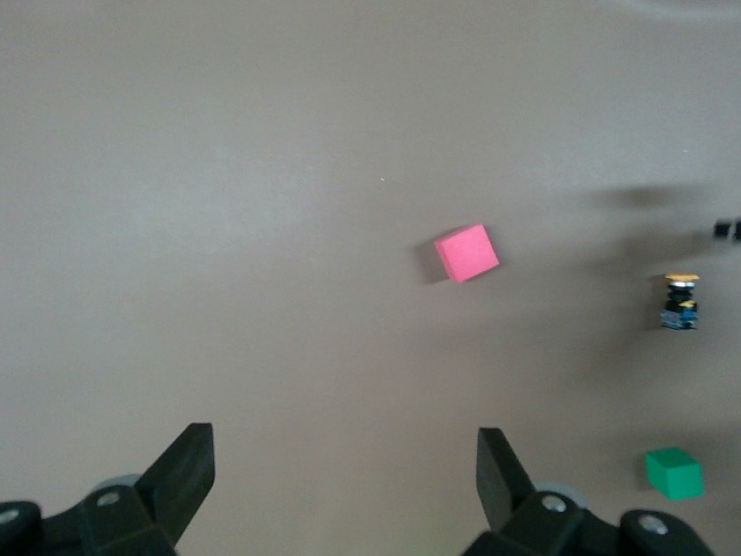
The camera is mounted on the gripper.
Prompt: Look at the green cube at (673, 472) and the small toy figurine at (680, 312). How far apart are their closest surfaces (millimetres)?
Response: 188 mm

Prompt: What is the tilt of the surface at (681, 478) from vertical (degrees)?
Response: 88 degrees

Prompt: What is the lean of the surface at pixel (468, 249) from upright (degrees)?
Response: 89 degrees

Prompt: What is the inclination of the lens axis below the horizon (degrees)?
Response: 84 degrees

